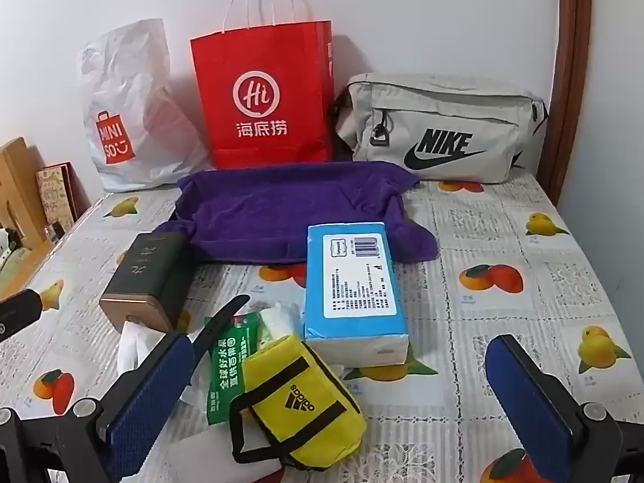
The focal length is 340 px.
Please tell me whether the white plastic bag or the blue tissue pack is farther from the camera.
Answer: The white plastic bag, by depth.
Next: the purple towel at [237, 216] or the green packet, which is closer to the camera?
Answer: The nearer one is the green packet.
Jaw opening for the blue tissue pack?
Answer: 8.6 cm or so.
